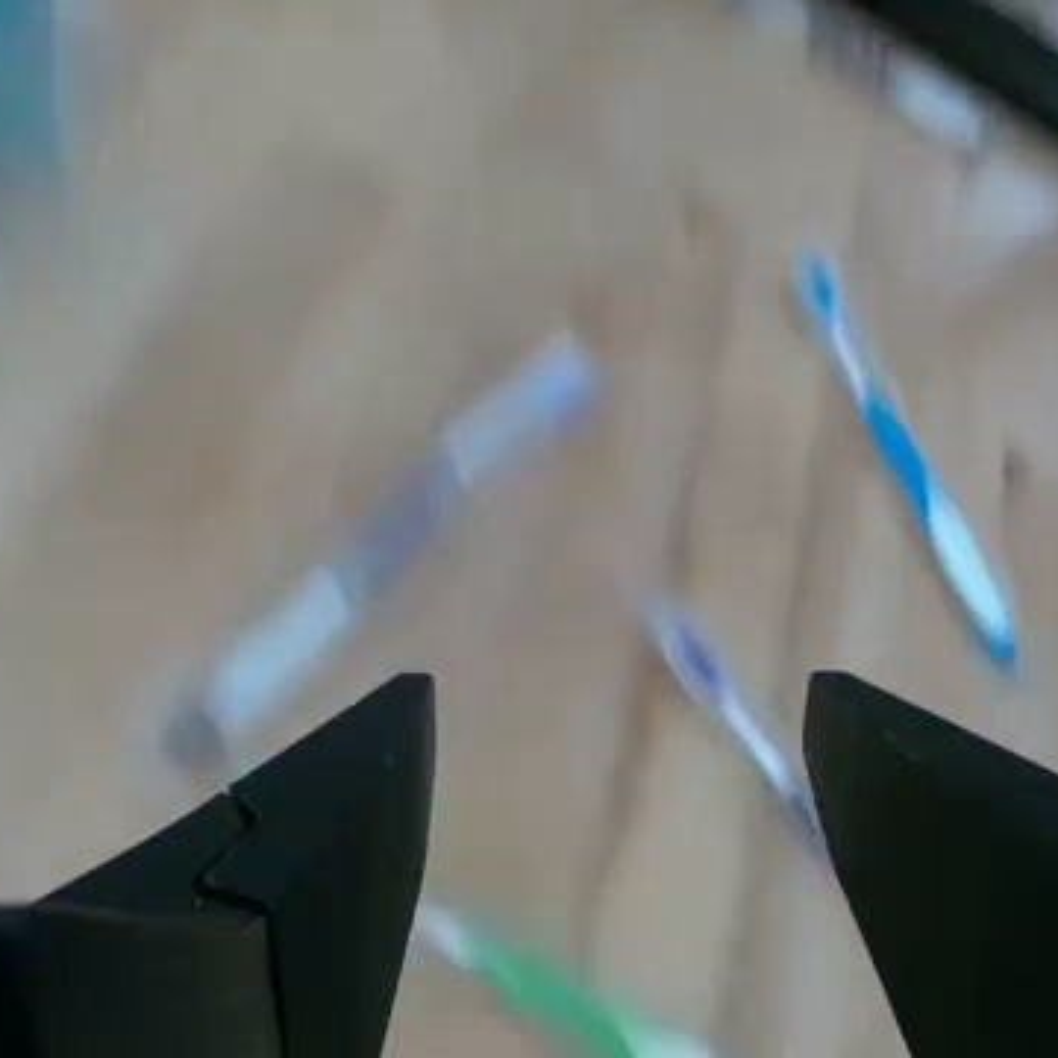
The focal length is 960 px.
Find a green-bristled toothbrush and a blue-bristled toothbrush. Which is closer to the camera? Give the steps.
Green-bristled toothbrush: pixel (536, 985), depth ≈ 25.0 cm
Blue-bristled toothbrush: pixel (974, 577), depth ≈ 36.9 cm
Depths: 25.0 < 36.9
Closer: green-bristled toothbrush
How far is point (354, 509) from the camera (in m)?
0.289
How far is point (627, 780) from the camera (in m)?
0.284
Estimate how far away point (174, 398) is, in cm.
28.3
